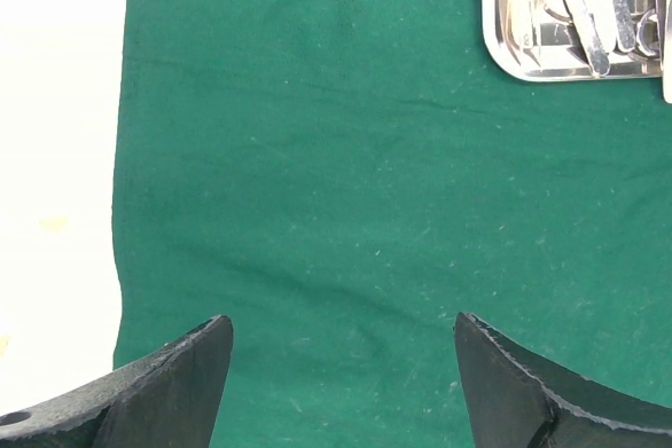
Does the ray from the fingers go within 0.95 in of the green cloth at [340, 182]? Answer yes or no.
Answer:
No
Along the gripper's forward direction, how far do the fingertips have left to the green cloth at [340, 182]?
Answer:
13.9 cm in the pointing direction.
